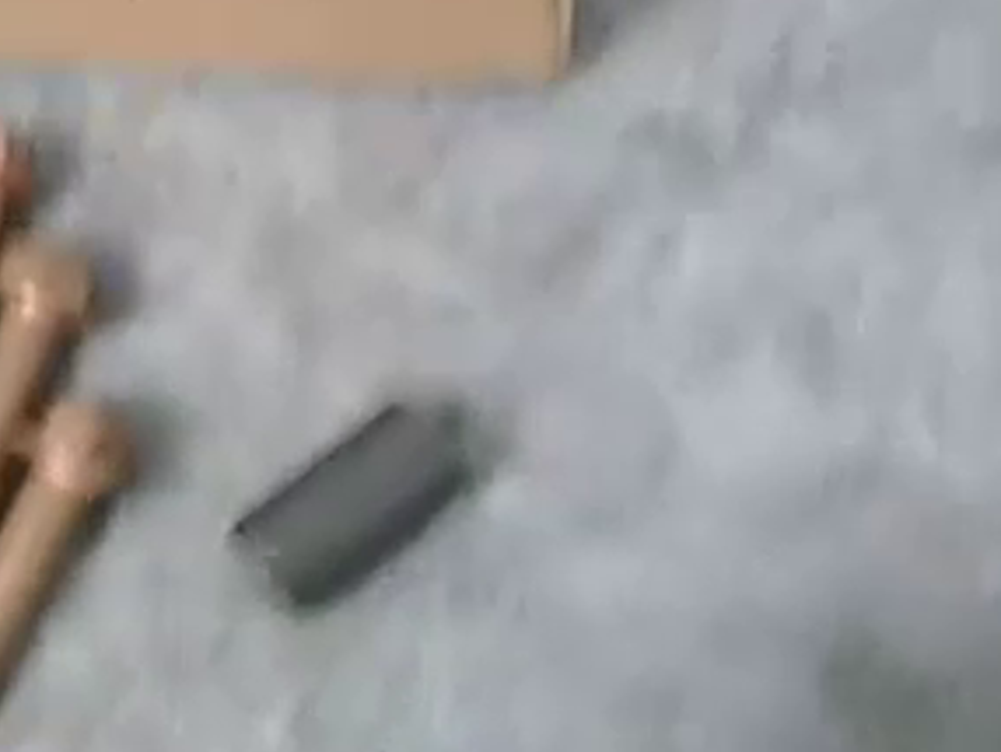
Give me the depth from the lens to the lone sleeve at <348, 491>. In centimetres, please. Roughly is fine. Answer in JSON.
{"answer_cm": 23}
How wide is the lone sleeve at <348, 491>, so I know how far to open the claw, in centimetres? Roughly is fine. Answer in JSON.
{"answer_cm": 2}
